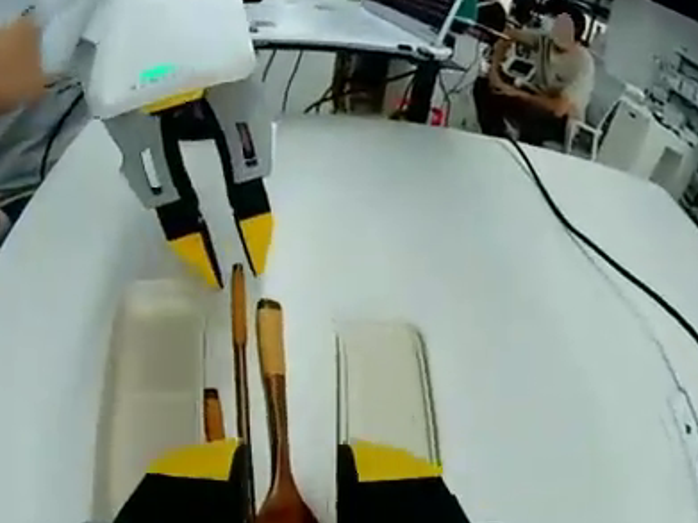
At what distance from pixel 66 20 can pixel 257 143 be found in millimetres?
118

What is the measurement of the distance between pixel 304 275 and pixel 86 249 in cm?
16.6

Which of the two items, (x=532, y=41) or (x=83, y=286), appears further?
(x=532, y=41)

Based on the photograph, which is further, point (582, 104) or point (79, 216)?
point (582, 104)

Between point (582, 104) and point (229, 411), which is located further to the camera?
point (582, 104)

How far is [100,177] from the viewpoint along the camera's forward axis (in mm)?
296

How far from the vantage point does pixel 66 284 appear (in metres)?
0.205

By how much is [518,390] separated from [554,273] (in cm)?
14.5

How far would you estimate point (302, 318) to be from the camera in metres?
0.229

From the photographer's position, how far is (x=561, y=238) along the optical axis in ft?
1.197

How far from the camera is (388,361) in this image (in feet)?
0.715

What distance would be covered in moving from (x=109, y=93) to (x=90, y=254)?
7.10 inches

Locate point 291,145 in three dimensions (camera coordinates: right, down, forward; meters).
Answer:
(-0.059, -0.125, 0.387)

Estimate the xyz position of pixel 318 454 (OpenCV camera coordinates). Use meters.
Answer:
(-0.013, 0.095, 0.169)

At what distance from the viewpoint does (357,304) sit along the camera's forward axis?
0.246 meters

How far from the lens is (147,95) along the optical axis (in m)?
0.101

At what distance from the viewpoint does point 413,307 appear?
25.3cm

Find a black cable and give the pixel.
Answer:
(661, 304)
